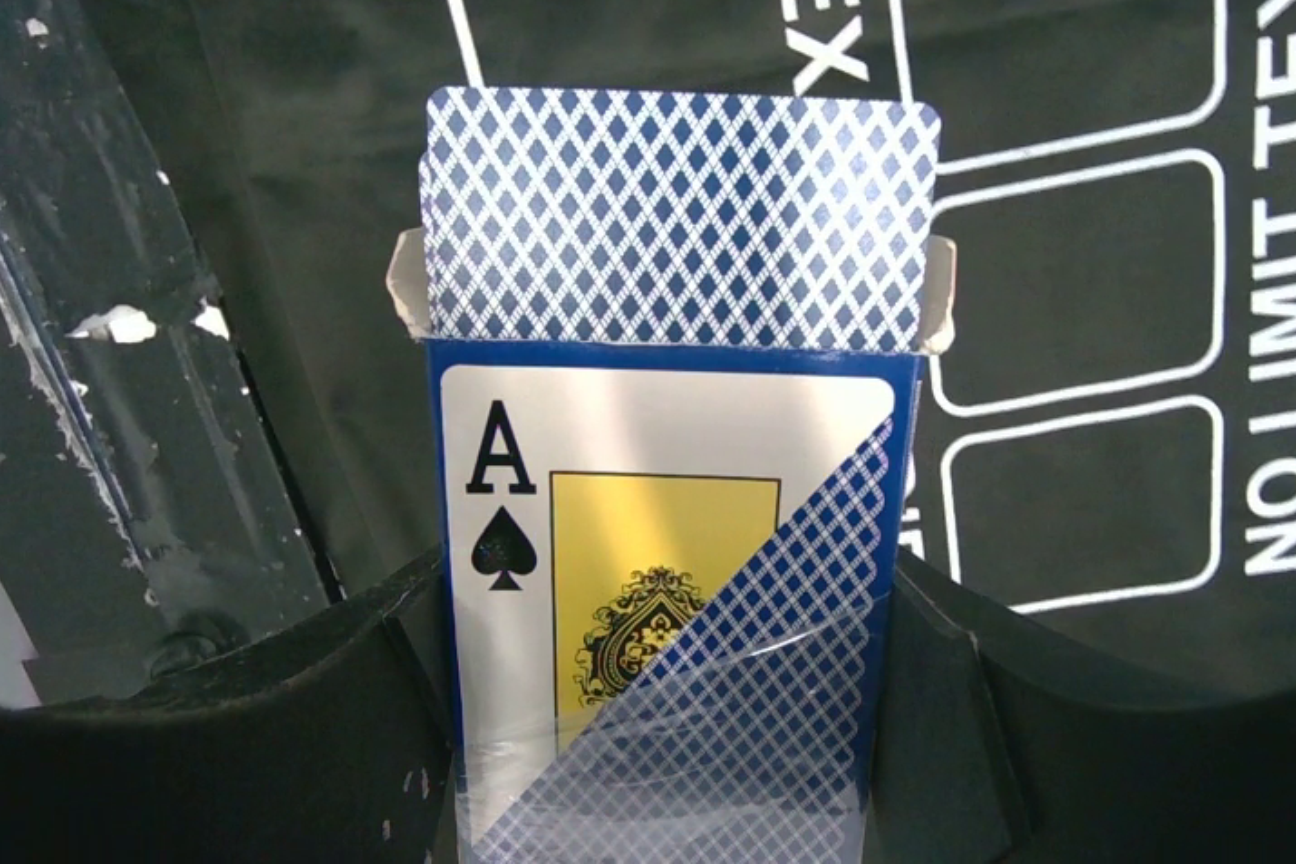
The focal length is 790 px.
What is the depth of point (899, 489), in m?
0.106
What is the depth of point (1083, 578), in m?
0.281
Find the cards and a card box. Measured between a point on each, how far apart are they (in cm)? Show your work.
Cards: pixel (678, 212), depth ≈ 9.8 cm
Card box: pixel (564, 520), depth ≈ 10.8 cm
Difference across the image ≈ 4.2 cm
Depth difference = 10.8 - 9.8 = 1.0 cm
Total distance = √(difference across the image² + depth difference²) = √(4.2² + 1.0²) = 4.3 cm
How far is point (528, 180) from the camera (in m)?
0.097
